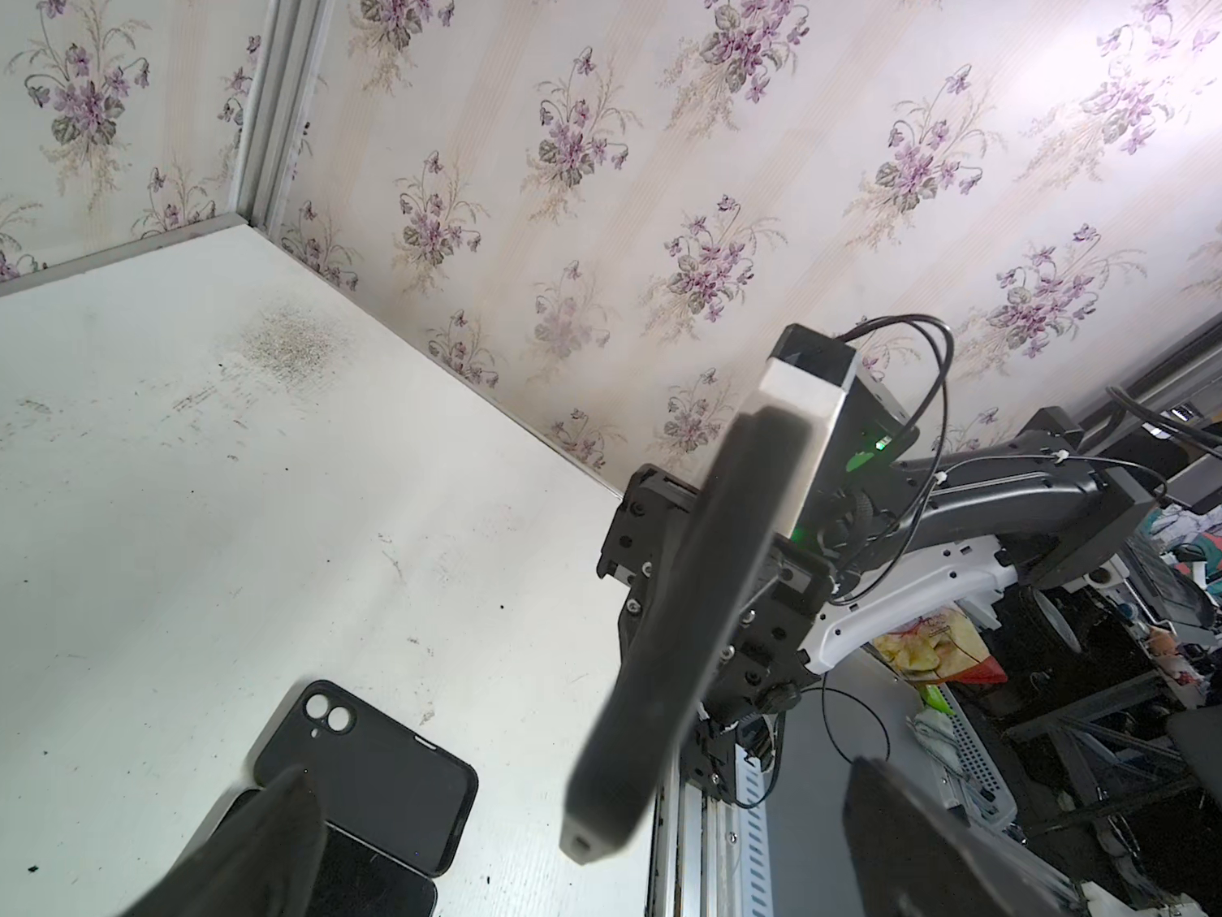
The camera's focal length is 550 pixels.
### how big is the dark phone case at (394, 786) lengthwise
15.0 centimeters

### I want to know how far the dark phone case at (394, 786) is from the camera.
40.0 centimeters

